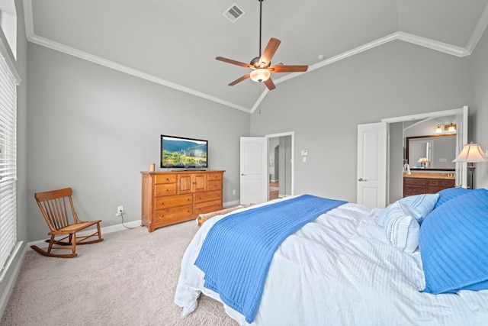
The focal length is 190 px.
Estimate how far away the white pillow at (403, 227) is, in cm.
118.4
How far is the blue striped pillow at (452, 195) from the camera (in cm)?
153.7
